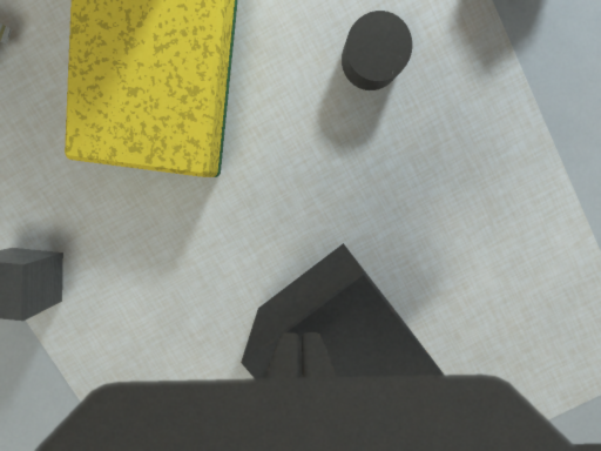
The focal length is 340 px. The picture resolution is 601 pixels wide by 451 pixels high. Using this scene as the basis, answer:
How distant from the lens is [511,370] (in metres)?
0.198

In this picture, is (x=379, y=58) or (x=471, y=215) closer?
(x=379, y=58)

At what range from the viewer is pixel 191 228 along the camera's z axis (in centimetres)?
18.6

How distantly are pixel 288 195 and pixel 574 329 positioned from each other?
0.594 feet

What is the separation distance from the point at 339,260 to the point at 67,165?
152 millimetres

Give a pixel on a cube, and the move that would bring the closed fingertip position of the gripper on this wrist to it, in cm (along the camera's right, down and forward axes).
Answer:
[340,323], offset (1.6, -0.5, 0.4)

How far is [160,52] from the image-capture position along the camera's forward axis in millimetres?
149

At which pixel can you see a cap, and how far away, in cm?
(376,49), 15.9 cm

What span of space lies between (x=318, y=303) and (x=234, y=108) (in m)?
0.111

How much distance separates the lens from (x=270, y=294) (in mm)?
191

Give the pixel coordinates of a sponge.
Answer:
(149, 83)

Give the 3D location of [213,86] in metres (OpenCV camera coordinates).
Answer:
(-0.039, -0.062, 0.151)

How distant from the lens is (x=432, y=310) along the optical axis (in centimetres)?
19.3

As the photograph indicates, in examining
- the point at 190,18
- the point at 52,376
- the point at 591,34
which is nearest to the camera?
the point at 190,18

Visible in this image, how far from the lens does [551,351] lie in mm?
197

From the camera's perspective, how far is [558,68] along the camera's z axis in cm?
17.8

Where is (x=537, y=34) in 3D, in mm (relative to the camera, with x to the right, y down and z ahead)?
(122, -98, 175)

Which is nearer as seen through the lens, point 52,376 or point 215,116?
point 215,116

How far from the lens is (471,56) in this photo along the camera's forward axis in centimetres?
17.6

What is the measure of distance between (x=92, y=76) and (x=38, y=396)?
0.601 feet
